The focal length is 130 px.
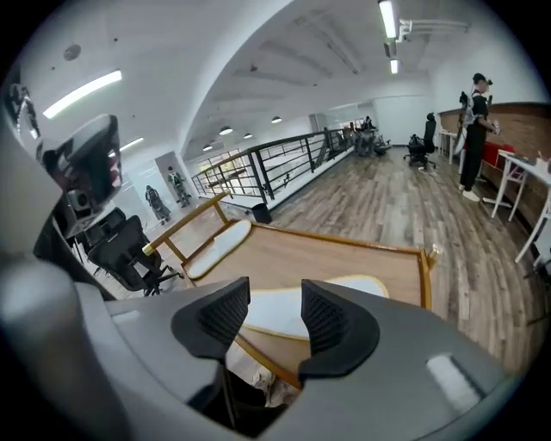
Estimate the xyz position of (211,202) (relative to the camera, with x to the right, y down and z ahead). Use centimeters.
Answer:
(-26.5, -4.6, 49.5)

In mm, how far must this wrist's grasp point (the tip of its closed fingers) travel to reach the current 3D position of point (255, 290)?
178

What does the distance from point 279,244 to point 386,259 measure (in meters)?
0.254

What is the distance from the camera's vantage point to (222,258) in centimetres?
36.3

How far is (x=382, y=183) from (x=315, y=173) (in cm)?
145.7

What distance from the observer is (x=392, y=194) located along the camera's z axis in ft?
4.678

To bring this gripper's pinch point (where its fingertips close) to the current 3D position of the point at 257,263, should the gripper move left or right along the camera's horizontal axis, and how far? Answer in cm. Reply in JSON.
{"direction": "left", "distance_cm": 3.9}

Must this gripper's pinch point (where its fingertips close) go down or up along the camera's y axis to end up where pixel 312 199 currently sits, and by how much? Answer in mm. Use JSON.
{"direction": "up", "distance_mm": 285}

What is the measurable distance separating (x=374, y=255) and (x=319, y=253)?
11.7 centimetres

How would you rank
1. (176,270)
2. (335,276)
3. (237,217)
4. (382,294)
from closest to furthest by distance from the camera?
(382,294)
(335,276)
(176,270)
(237,217)

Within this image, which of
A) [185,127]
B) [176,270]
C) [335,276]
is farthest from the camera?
[185,127]

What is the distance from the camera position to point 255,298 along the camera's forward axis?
22.9 cm

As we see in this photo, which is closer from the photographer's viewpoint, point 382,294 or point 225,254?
point 382,294

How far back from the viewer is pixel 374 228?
1082 millimetres

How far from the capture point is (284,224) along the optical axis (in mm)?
1635

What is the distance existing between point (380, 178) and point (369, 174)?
1.096 ft

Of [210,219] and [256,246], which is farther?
[210,219]

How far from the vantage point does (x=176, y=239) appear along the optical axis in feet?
7.508

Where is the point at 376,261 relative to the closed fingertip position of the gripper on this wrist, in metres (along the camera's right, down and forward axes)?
(0.202, 0.039, 0.101)

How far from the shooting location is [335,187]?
2.130 meters

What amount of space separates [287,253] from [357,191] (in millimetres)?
1957

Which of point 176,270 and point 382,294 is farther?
point 176,270

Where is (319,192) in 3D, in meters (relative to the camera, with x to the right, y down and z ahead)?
(0.739, -0.368, 2.131)

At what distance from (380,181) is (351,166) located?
1.242m

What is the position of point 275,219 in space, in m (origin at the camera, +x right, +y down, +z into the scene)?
(-0.019, 0.071, 1.811)

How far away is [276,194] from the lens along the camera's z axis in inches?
93.30

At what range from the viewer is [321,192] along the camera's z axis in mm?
2112
